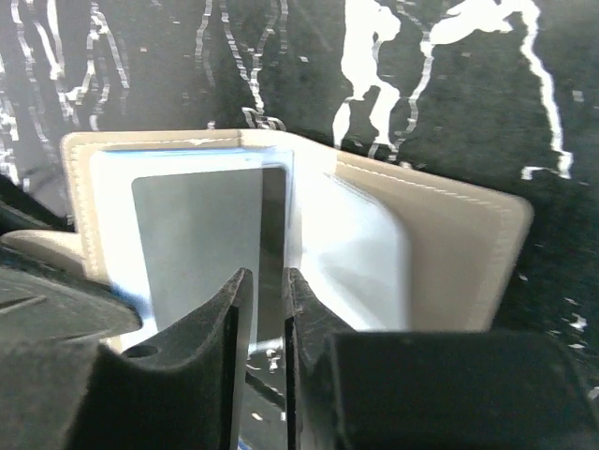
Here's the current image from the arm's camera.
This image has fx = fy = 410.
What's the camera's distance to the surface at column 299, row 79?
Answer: approx. 0.143 meters
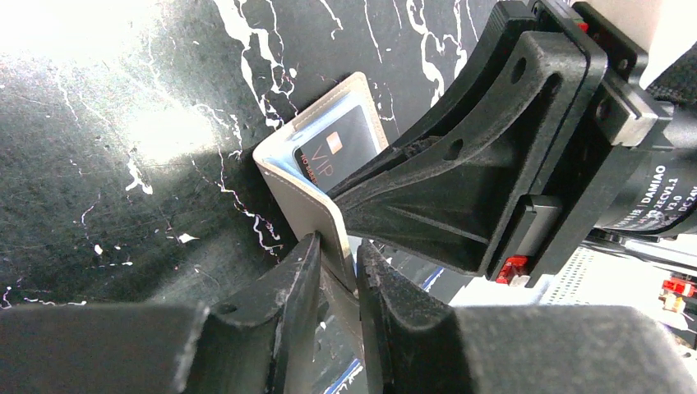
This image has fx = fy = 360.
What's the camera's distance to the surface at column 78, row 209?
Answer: approx. 0.132 meters
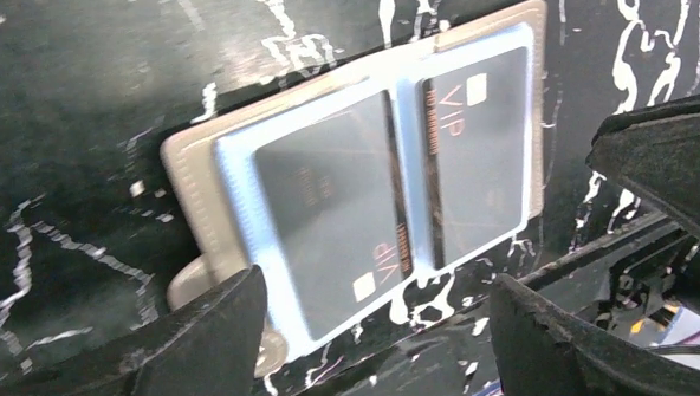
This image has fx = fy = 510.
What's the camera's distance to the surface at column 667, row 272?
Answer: approx. 0.379 meters
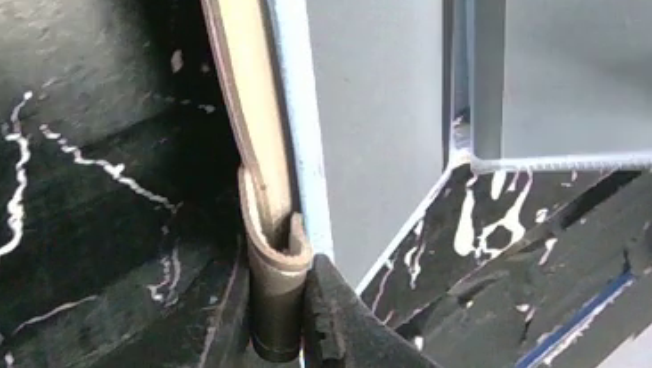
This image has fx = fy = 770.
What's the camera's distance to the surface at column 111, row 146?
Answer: approx. 0.136 meters
